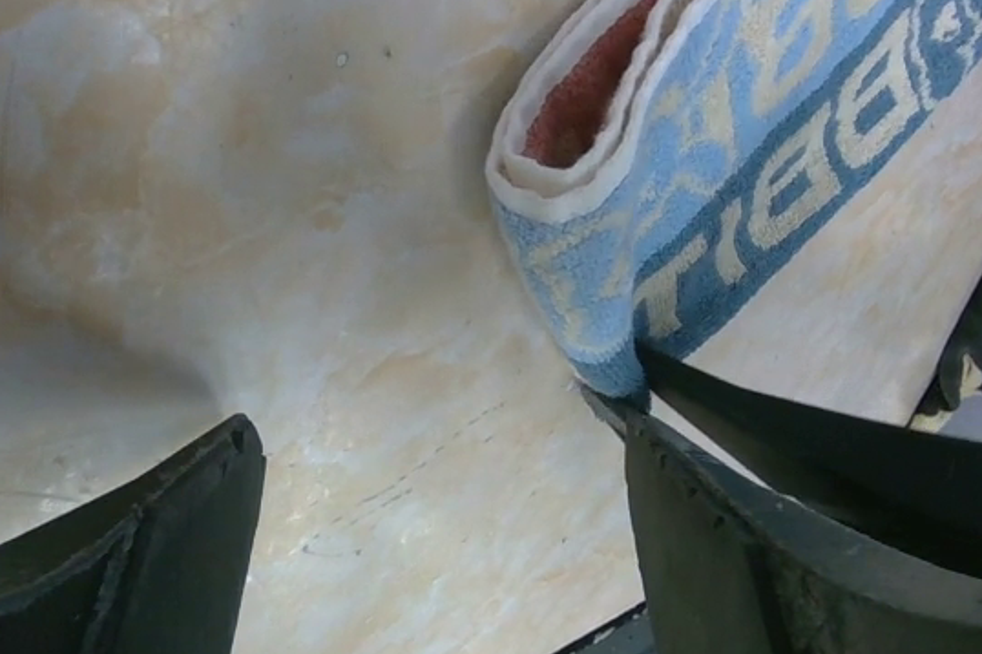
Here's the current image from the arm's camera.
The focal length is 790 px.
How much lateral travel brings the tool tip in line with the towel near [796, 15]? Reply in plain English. Centering the tool tip on the towel near [796, 15] calls for a sideways translation of 8.5 centimeters to the right.
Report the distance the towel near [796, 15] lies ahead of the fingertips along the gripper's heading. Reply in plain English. The remaining forward travel before the fingers are even with the towel near [796, 15] is 9.8 centimeters.
